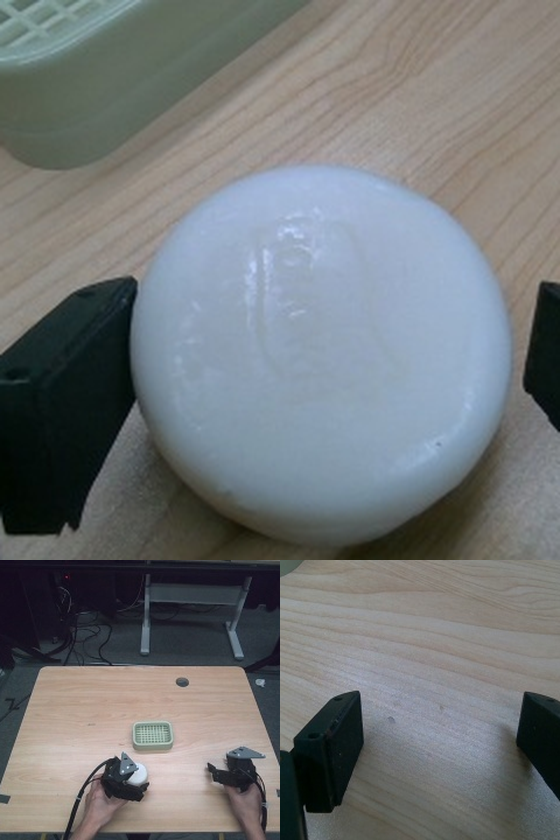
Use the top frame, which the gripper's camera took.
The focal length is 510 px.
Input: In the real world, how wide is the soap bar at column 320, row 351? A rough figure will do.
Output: 2 inches
